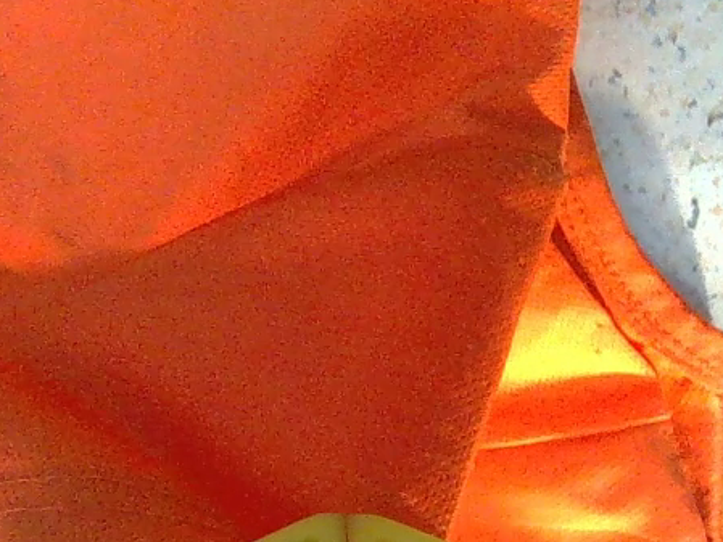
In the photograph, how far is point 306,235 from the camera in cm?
17.7

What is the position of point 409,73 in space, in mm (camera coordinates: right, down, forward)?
(13, -54, 177)

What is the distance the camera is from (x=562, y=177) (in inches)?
6.16

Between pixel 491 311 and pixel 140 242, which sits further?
pixel 140 242

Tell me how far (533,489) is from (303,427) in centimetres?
7.2

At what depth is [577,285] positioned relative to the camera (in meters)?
0.162

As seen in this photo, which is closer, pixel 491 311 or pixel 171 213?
pixel 491 311

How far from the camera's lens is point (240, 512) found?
0.427 ft

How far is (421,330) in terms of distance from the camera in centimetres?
14.7

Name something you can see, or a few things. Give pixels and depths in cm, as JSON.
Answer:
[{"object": "t-shirt", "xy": [258, 324], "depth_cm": 16.7}]

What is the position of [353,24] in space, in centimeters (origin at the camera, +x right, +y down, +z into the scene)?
(-0.2, -6.8, 17.9)

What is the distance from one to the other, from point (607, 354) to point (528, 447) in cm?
3.3

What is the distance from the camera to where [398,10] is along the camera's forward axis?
17.5 cm

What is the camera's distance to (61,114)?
20.6 cm

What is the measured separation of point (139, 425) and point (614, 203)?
5.16 inches

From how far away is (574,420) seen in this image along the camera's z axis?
0.557ft

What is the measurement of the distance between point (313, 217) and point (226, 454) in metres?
0.070

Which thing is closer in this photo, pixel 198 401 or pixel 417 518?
pixel 417 518
